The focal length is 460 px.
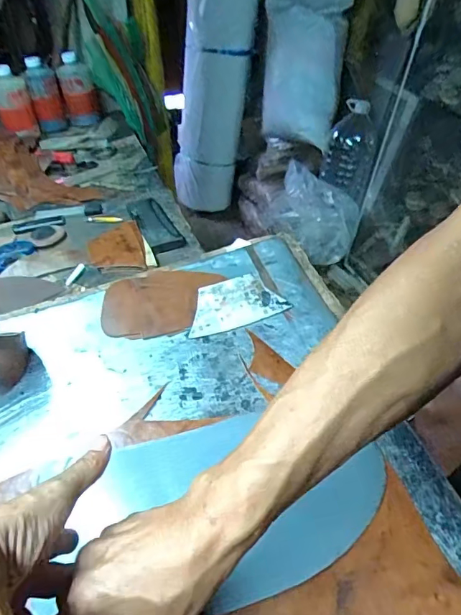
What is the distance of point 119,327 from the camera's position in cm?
55.1

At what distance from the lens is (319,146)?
1.82 m

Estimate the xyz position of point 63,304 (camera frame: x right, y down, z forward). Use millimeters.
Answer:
(-212, -3, 588)

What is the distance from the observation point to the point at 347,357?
0.28 m

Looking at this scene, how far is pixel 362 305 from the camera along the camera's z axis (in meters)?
0.29

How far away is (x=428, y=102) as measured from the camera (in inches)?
62.16

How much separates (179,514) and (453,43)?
165.9 centimetres

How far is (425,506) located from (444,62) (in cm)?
154.9

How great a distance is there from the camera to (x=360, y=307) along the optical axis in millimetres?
295

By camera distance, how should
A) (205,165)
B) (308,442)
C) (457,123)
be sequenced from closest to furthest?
(308,442), (457,123), (205,165)

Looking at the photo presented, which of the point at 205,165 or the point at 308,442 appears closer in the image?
the point at 308,442

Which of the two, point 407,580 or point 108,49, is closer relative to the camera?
point 407,580

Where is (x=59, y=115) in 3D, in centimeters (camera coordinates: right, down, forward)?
(-39.6, -44.4, 107.0)

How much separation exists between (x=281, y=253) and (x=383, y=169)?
4.335 ft

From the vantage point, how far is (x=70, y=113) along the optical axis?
3.547ft

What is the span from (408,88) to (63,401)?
158.8cm

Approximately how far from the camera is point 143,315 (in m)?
0.56

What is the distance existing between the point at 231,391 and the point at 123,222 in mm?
384

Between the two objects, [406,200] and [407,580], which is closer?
[407,580]

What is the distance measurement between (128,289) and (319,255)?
1309mm

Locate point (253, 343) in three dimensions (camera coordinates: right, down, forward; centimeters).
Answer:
(2.5, 3.9, 51.0)

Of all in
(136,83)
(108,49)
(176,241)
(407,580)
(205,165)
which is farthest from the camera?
(205,165)

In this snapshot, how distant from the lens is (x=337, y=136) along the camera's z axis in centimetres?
178.4
